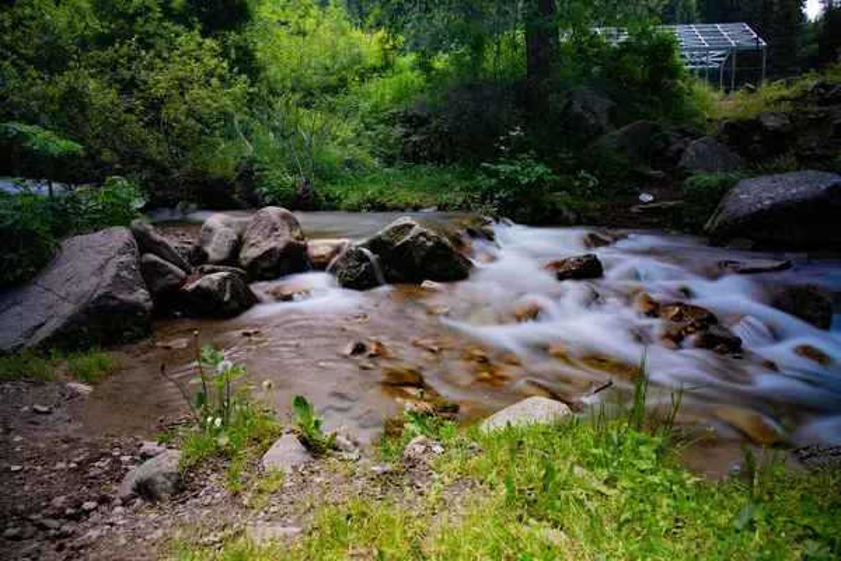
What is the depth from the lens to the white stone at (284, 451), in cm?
313.9
